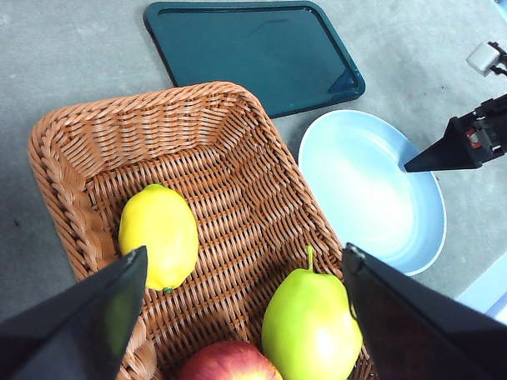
[request] If the apple @ column 228, row 361 were nudged slightly leftward in the image, would it get farther sideways from the green fruit @ column 312, row 327?
[A] no [B] yes
[reply] B
[request] Which way does the apple @ column 228, row 361 slide in the picture if it's pulled toward the green fruit @ column 312, row 327, left or right?
[A] right [B] left
[reply] A
